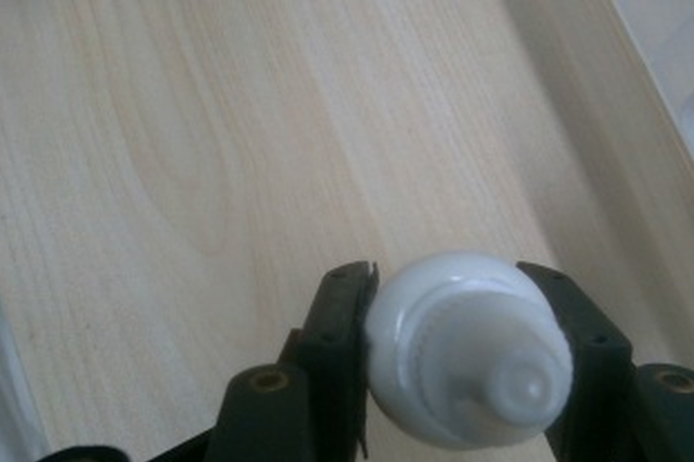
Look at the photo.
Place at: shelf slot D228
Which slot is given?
Slot D228

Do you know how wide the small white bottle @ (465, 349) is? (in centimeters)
I'd say 3 centimeters.

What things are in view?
A white bottle, black gripper jaws and a light wood-grain surface with a raised edge are in view.

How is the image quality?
The image is soft and slightly hazy, with dim, fairly even lighting.

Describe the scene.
A black two-jaw gripper holds a white bottle with its top facing the camera. Below it is a pale wood-grain surface, with a raised edge running along the right side.

